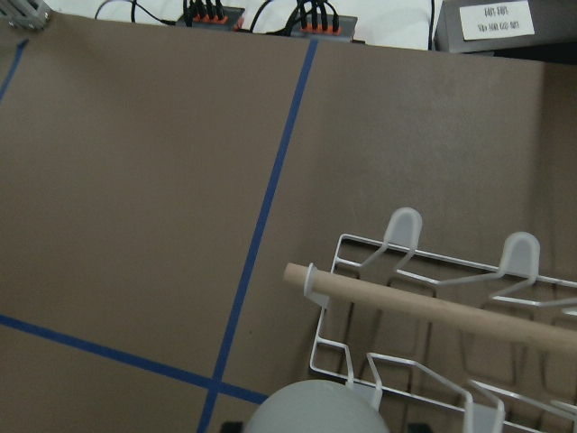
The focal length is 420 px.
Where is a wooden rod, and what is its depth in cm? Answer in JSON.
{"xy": [545, 337], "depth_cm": 21.0}
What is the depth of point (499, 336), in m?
0.215
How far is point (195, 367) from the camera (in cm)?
40.9
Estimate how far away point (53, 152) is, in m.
0.510
